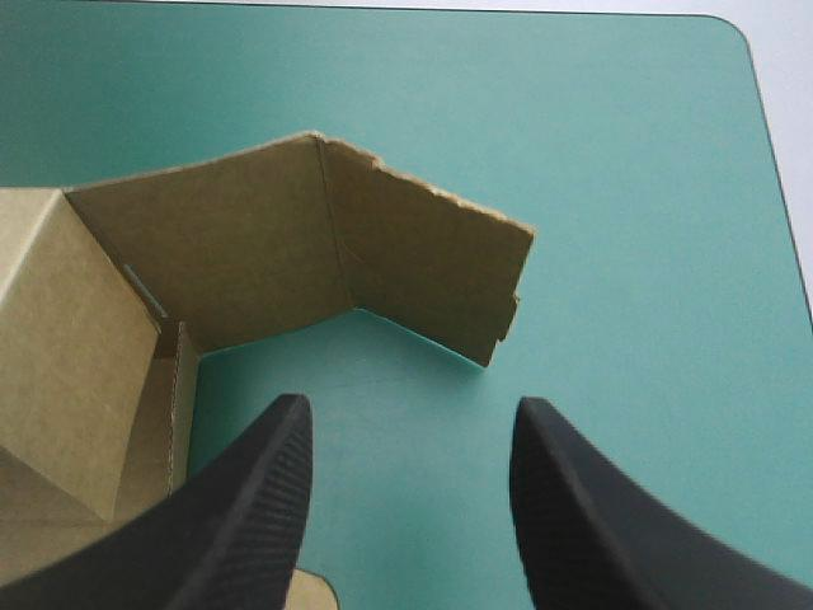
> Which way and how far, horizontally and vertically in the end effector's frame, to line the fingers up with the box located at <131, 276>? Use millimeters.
It's 144mm to the left and 43mm down.
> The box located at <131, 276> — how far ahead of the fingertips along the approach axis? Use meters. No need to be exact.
Approximately 0.20m.
